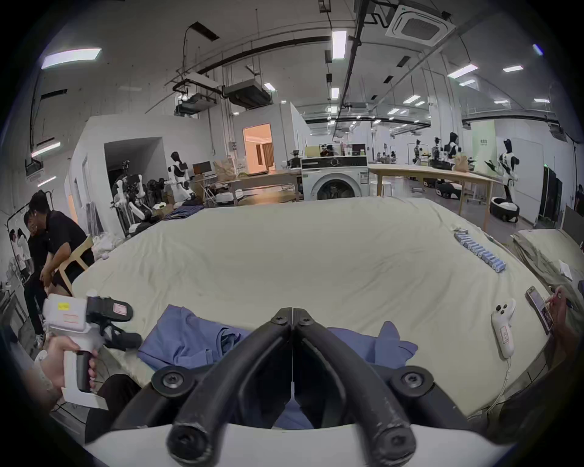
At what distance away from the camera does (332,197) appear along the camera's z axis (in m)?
1.538

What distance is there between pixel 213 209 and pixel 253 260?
90.6 centimetres

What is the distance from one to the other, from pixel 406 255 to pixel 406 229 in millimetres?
202

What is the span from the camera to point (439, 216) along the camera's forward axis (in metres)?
0.638

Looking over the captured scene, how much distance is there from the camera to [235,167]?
174.5 cm

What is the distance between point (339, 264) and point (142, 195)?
3.652 meters

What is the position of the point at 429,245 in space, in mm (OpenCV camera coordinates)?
(444, 37, 446)

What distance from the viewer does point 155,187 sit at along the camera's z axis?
3.552 meters

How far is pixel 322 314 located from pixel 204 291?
0.954 feet

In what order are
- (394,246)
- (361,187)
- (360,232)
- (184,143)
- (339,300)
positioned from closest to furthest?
1. (339,300)
2. (394,246)
3. (360,232)
4. (361,187)
5. (184,143)

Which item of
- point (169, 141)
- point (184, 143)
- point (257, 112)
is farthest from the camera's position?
point (257, 112)

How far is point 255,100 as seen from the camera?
4553mm

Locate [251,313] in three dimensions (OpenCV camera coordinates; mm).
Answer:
(-81, 158, 313)

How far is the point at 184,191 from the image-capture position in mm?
3396

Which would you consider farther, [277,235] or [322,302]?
[277,235]

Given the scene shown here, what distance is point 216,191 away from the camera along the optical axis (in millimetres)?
4140

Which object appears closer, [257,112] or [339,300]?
[339,300]

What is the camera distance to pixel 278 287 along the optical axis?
38.4 centimetres

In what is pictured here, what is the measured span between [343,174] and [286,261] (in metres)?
1.169

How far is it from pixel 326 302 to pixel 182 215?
1.156 metres

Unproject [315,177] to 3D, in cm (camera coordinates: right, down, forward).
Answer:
(20.3, -48.9, 144.1)

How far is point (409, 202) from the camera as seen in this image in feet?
2.844
